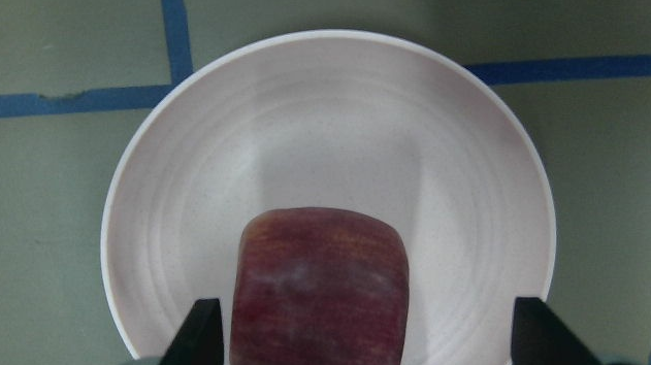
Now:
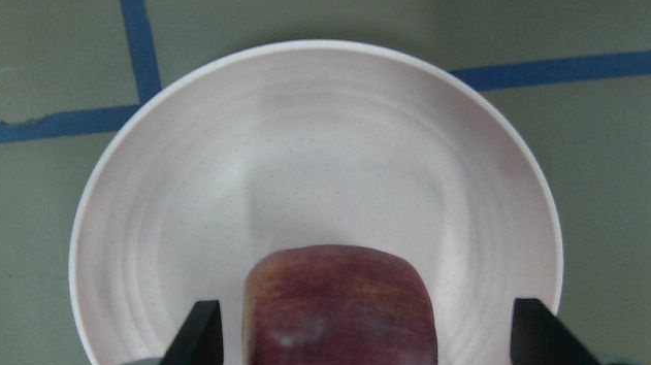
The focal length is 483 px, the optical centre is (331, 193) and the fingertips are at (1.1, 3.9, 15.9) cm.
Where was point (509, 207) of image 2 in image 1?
[508, 191]
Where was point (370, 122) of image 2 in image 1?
[383, 108]
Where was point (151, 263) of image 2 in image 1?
[174, 233]
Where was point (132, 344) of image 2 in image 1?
[152, 310]
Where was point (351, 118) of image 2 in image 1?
[365, 104]
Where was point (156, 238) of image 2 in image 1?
[180, 210]
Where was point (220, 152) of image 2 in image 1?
[244, 131]
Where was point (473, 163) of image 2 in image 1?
[474, 148]
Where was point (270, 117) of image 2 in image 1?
[290, 100]
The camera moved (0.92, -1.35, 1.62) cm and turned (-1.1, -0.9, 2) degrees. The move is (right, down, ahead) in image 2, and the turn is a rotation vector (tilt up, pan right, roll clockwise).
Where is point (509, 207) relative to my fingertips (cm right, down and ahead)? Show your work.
Same point in image 1: (508, 191)
Lens distortion: small
With the camera's turn undone = (508, 191) rotated by (1.1, 0.9, -2) degrees = (516, 175)
Parallax in y = 175 − 207 = -32 px
Pixels from centre = 175 − 193 = -18 px
Depth = (focal length × move down − pixels from centre × move ahead) ÷ parallax = (483 × (-1.35) − (-18) × 1.62) ÷ (-32) = (-652.05 − (-29.16)) ÷ (-32) = -622.89 ÷ (-32) = 19.5 cm
Right of the camera = (x − centre x) × depth ÷ focal length = (509 − 331) × 19.5 ÷ 483 = 7.2 cm
Down from the camera = (y − centre y) × depth ÷ focal length = (207 − 193) × 19.5 ÷ 483 = 0.6 cm
Offset = (right, down, depth) − fingertips = (7.2, 0.6, 19.5) − (1.1, 3.9, 15.9) = (6.1, -3.3, 3.6) cm
Between the fingers? no
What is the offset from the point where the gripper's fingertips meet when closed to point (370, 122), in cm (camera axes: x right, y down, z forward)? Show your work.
Same point in image 1: (383, 108)
Lens distortion: small
With the camera's turn undone = (383, 108) rotated by (1.1, 0.9, -2) degrees = (388, 96)
Parallax in y = 96 − 122 = -26 px
Pixels from centre = 96 − 193 = -97 px
Depth = (focal length × move down − pixels from centre × move ahead) ÷ parallax = (483 × (-1.35) − (-97) × 1.62) ÷ (-26) = (-652.05 − (-157.14)) ÷ (-26) = -494.91 ÷ (-26) = 19.0 cm
Right of the camera = (x − centre x) × depth ÷ focal length = (370 − 331) × 19.0 ÷ 483 = 1.5 cm
Down from the camera = (y − centre y) × depth ÷ focal length = (122 − 193) × 19.0 ÷ 483 = -2.8 cm
Offset = (right, down, depth) − fingertips = (1.5, -2.8, 19.0) − (1.1, 3.9, 15.9) = (0.4, -6.7, 3.1) cm
Between the fingers? no
